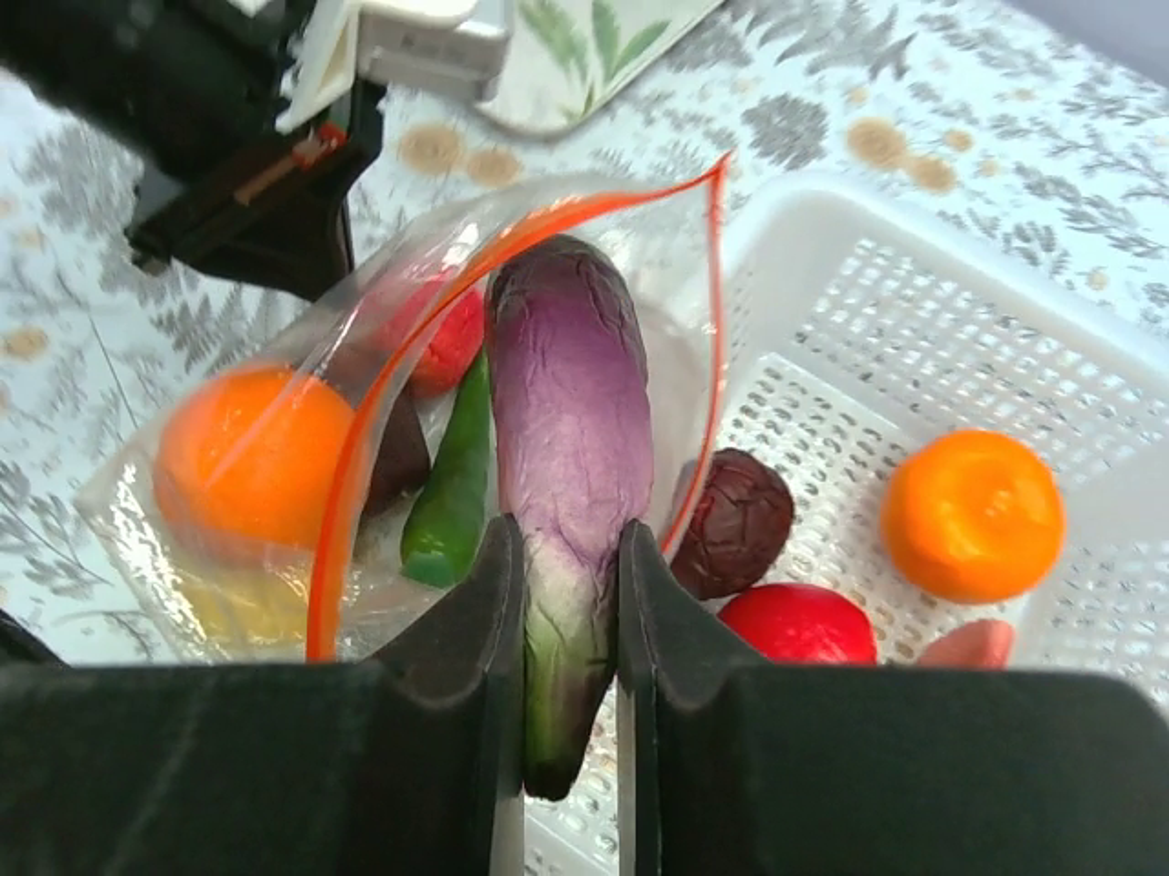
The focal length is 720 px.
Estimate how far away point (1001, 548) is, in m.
0.316
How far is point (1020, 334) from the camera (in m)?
0.319
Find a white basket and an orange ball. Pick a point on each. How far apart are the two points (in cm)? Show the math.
White basket: pixel (886, 333), depth ≈ 35.6 cm
Orange ball: pixel (972, 511), depth ≈ 32.0 cm
Gap across the image ≈ 8.9 cm
Depth gap = 35.6 - 32.0 = 3.6 cm
Distance = √(gap across the image² + depth gap²) = √(8.9² + 3.6²) = 9.6 cm
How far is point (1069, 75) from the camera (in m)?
0.500
